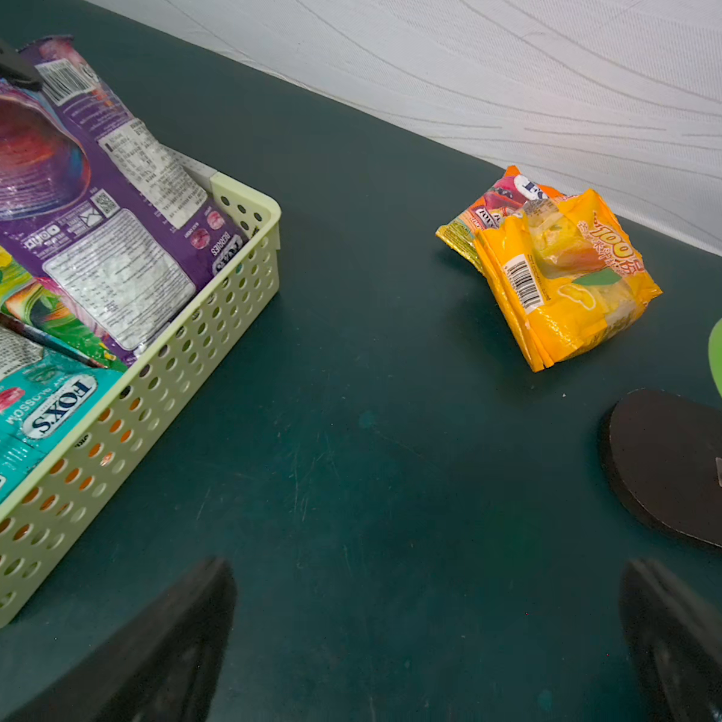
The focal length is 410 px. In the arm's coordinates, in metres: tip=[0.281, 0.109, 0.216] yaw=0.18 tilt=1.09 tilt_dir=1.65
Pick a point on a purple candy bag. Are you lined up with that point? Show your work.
Purple candy bag: pixel (81, 189)
Going straight down, the gripper lands at: (358, 633)
Offset right in the picture ~ -0.190 m
Offset up in the picture ~ 0.195 m
Picture right, in the arm's axes = (cos(yaw), sin(yaw)) = (cos(0.18), sin(0.18)) = (0.984, 0.179)
Picture up, in the arm's axes = (-sin(yaw), cos(yaw)) = (-0.179, 0.984)
Move = offset right * picture right + offset up * picture up = -0.190 * (0.984, 0.179) + 0.195 * (-0.179, 0.984) = (-0.222, 0.158) m
New position = tip + move = (0.281, 0.109) + (-0.222, 0.158) = (0.059, 0.267) m
Length of the move = sqrt((-0.222)**2 + 0.158**2) = 0.272 m
Lined up (within 0.02 m)? 0.272 >= 0.02, so no
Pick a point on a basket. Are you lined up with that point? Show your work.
Basket: pixel (204, 323)
Going straight down, the gripper lands at: (358, 633)
Offset right in the picture ~ -0.127 m
Offset up in the picture ~ 0.165 m
Picture right, in the arm's axes = (cos(yaw), sin(yaw)) = (cos(0.18), sin(0.18)) = (0.984, 0.179)
Picture up, in the arm's axes = (-sin(yaw), cos(yaw)) = (-0.179, 0.984)
Move = offset right * picture right + offset up * picture up = -0.127 * (0.984, 0.179) + 0.165 * (-0.179, 0.984) = (-0.155, 0.140) m
New position = tip + move = (0.281, 0.109) + (-0.155, 0.140) = (0.126, 0.249) m
Length of the move = sqrt((-0.155)**2 + 0.140**2) = 0.209 m
Lined up (within 0.02 m)? 0.209 >= 0.02, so no
